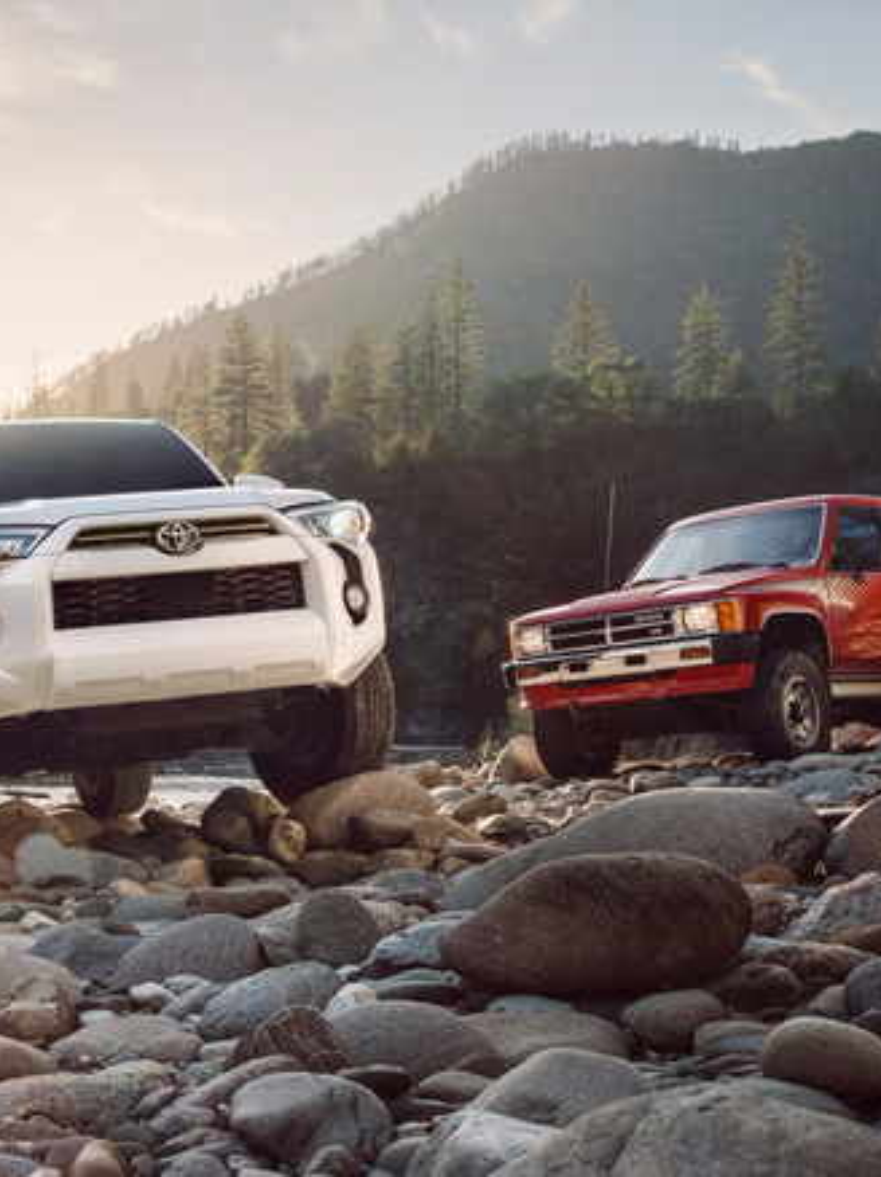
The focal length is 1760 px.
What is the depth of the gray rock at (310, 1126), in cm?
360.9
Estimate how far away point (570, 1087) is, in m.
3.662
